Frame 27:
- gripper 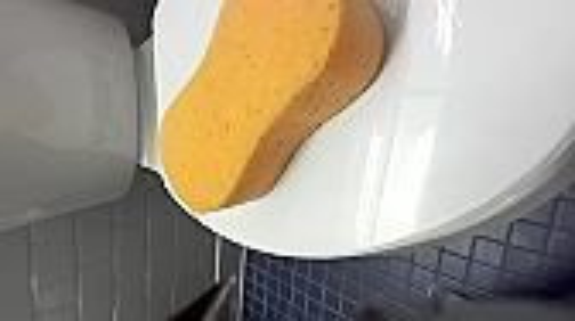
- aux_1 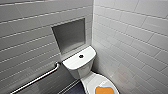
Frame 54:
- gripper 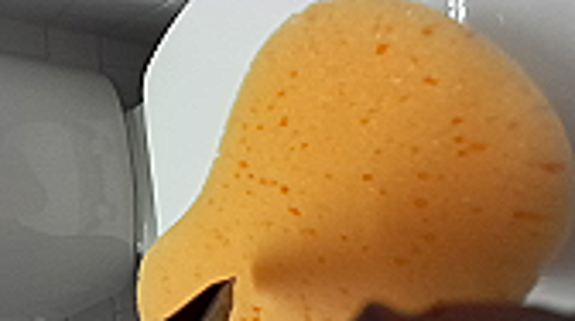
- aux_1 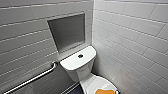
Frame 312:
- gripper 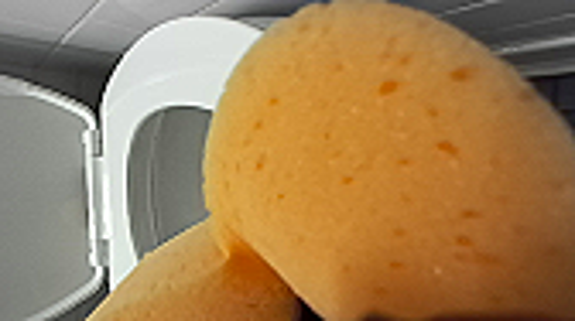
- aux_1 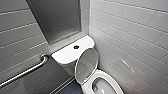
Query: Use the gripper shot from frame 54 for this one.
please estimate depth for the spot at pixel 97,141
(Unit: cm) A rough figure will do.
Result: 37
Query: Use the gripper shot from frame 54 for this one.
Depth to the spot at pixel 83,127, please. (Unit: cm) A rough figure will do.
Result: 36
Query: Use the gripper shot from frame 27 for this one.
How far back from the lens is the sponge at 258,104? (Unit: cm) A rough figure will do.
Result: 22
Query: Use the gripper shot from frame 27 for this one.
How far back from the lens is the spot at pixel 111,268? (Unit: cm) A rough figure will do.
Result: 71
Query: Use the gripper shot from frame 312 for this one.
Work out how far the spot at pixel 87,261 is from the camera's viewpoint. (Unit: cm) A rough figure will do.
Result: 43
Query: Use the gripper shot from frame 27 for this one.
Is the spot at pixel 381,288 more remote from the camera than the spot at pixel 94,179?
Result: Yes
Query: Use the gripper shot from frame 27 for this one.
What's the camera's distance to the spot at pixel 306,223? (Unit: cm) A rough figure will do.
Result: 29
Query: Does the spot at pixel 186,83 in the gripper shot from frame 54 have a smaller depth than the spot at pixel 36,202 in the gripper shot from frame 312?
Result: Yes
